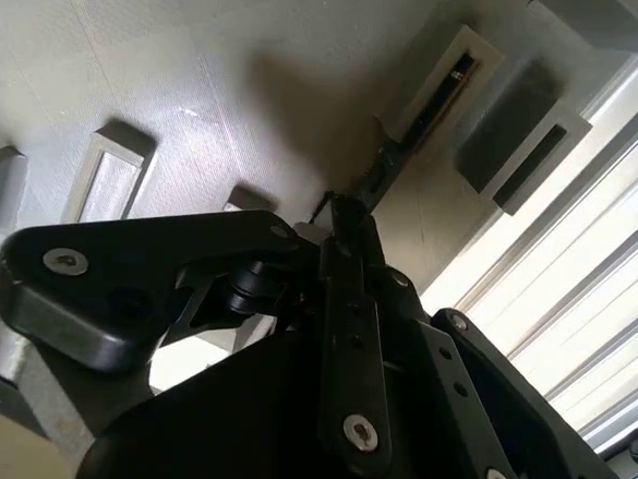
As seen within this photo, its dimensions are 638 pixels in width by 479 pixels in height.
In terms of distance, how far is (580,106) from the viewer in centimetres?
14.4

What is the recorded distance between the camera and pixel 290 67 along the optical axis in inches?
5.41

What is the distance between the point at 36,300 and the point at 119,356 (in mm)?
15

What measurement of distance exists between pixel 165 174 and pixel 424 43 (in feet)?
0.319

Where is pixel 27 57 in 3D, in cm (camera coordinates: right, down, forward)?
(-9.0, -5.7, 13.5)

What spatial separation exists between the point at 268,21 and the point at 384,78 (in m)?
0.040

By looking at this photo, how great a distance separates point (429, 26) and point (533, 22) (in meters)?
0.033

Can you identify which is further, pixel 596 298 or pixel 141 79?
pixel 596 298

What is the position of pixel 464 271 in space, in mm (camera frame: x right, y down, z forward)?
(63, 14, 185)

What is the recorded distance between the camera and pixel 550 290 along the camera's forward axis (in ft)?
0.623

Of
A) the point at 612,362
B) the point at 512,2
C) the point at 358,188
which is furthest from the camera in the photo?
the point at 612,362

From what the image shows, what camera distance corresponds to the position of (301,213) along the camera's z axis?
162 mm

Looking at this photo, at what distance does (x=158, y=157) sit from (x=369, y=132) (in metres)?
0.073

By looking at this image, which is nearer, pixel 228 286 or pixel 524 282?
pixel 228 286

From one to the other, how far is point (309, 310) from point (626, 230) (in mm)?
152

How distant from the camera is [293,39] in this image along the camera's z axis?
0.438ft

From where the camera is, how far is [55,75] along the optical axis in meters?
0.138

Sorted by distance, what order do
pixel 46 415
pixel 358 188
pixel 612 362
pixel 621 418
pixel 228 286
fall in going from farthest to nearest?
pixel 621 418
pixel 612 362
pixel 358 188
pixel 228 286
pixel 46 415

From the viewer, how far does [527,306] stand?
0.194m

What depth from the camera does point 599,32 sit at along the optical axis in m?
0.121

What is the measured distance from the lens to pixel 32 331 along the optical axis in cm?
6.7

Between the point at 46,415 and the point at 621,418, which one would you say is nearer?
the point at 46,415

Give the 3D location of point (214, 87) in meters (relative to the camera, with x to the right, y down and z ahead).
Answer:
(-0.034, -0.049, 0.140)
